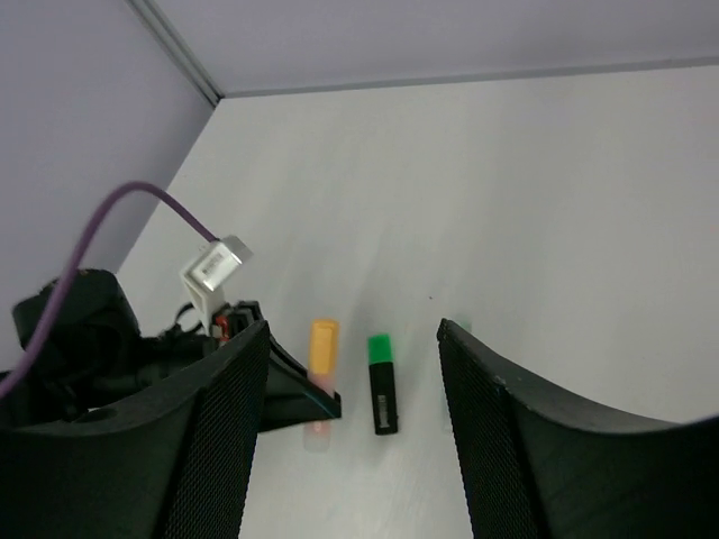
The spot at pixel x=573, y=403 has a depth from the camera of 8.1 cm.
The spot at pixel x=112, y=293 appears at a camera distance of 30.9 cm.
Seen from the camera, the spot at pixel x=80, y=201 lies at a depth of 72.0 cm.
